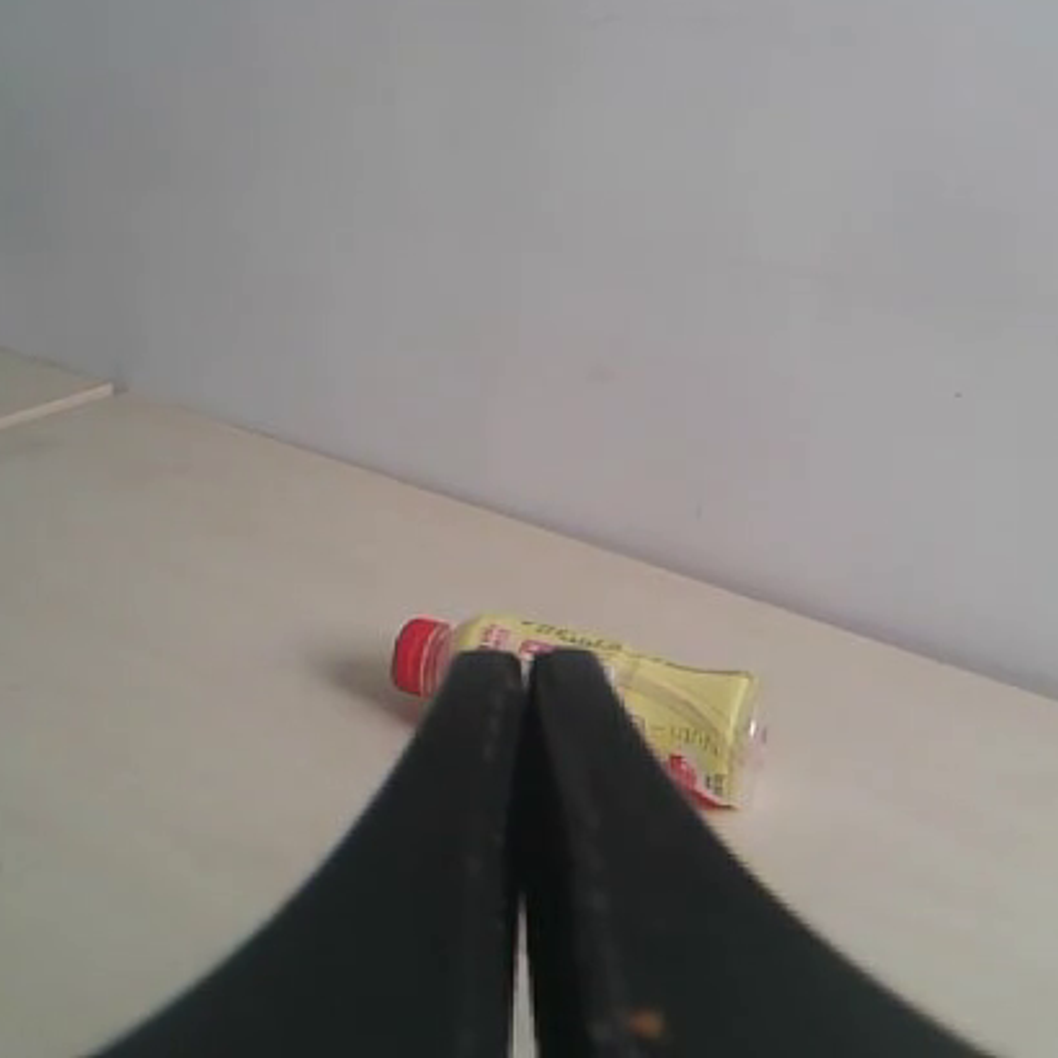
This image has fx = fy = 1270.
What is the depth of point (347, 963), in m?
0.069
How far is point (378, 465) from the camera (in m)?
1.039
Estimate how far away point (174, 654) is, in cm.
76.6
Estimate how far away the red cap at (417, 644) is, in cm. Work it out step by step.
Actual span ~ 4.0 cm
Endpoints: (402, 688), (427, 617)
Span in pixels = sqrt((427 - 402)**2 + (688 - 617)**2) = 75 px
Depth = focal length * actual span / span in pixels = 1270 * 4.0 / 75 = 67.7 cm
